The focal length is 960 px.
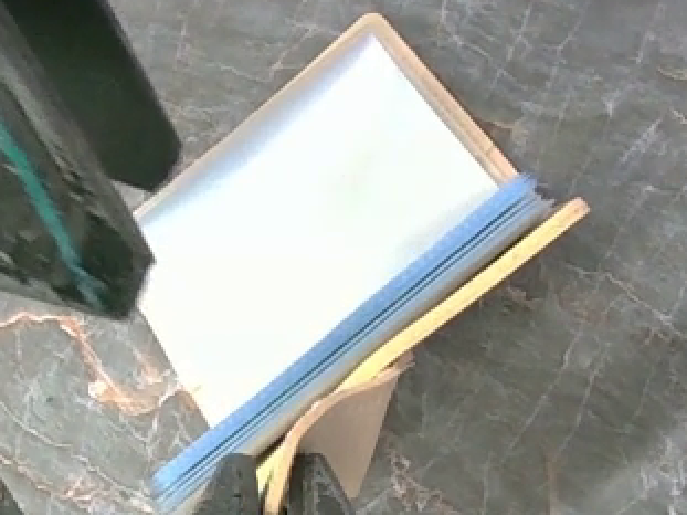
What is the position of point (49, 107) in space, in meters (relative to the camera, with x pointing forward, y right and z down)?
(0.136, -0.042, -0.021)

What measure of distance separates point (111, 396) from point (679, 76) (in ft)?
0.569

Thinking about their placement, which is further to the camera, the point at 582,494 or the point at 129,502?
the point at 129,502

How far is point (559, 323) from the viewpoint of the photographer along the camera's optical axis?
0.227m

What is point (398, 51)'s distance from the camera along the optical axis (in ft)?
0.885

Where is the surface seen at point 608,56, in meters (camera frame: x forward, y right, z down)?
(0.246, 0.065, -0.049)

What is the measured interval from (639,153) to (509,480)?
8.3 centimetres

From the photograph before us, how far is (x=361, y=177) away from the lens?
0.830 ft

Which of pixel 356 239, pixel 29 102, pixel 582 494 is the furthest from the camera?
pixel 356 239

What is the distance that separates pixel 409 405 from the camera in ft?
0.770

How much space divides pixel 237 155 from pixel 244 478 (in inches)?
6.52

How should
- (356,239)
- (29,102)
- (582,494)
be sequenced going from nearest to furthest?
1. (29,102)
2. (582,494)
3. (356,239)

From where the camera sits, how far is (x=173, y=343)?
0.884ft

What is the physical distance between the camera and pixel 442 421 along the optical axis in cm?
23.0

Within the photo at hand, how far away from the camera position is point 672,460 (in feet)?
0.673

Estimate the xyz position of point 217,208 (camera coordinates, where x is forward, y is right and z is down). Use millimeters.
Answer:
(274, -36, -13)

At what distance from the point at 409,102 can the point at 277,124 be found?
0.132 ft

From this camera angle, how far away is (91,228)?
0.471 ft

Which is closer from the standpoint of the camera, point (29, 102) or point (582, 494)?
point (29, 102)

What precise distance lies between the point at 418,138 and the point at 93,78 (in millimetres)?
89

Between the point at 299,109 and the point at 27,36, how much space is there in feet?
0.318

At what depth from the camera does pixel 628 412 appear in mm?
213
